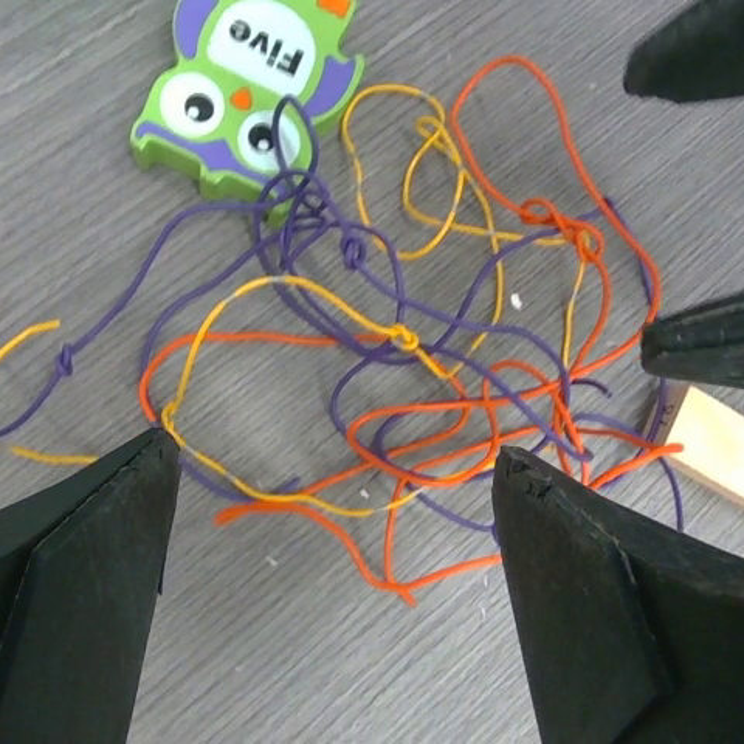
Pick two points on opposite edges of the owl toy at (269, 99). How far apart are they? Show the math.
Real size ≈ 5.7 cm
Edges: (148, 99), (349, 99)
Apparent size = 349 − 148 = 201 px
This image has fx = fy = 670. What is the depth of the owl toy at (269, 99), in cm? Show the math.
Depth = focal length × real size ÷ apparent size = 670 × 5.7 ÷ 201 = 19.0 cm
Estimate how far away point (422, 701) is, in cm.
21.1
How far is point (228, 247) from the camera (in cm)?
20.3
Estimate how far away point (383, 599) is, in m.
0.209
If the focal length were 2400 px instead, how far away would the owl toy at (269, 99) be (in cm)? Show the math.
Depth = focal length × real size ÷ apparent size = 2400 × 5.7 ÷ 201 = 68.1 cm
